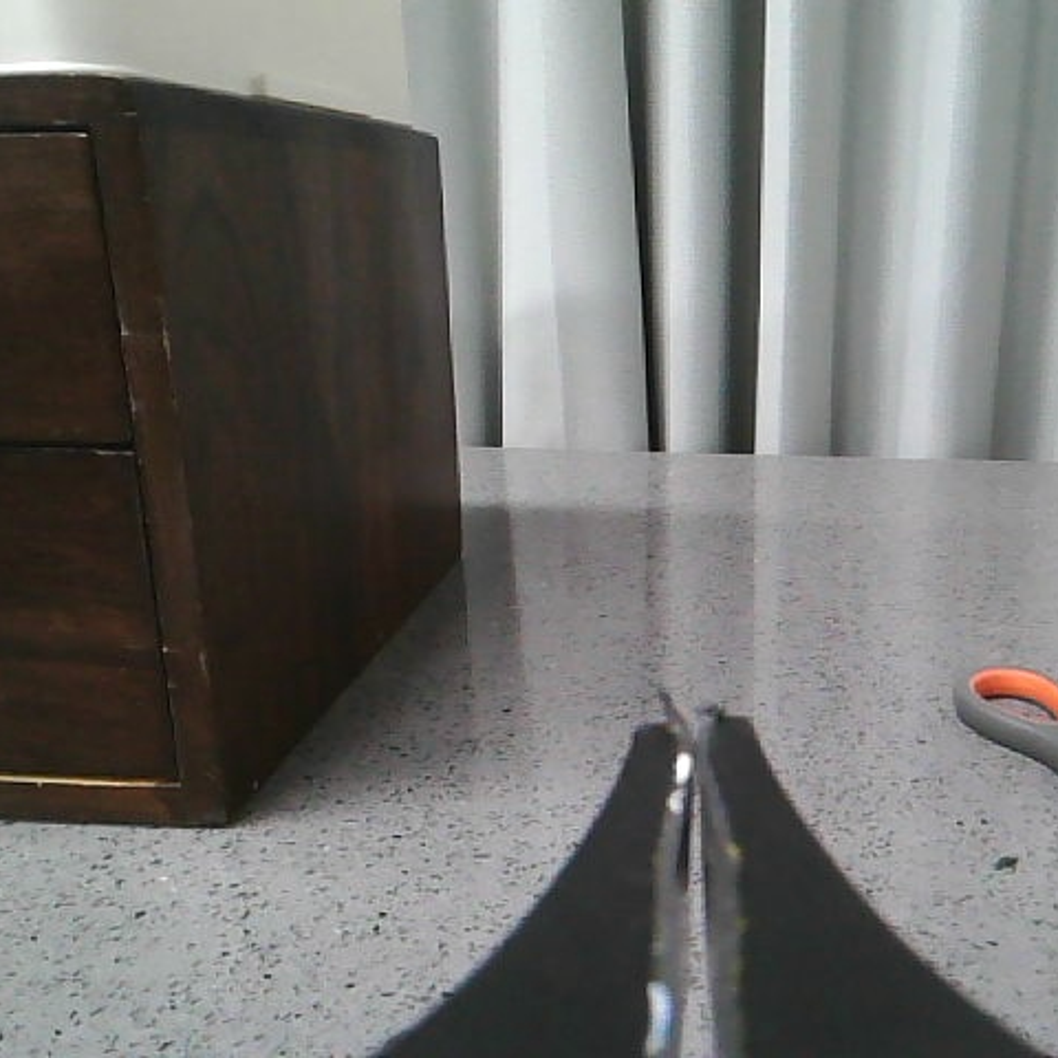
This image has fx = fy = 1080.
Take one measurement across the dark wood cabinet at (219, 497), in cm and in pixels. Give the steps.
Physical span ≈ 20.8 cm
Opposite edges: (219, 93), (219, 825)
Span in the image = 825 - 93 = 732 px
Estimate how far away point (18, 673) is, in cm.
30.8
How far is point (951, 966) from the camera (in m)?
0.263
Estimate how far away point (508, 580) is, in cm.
52.0
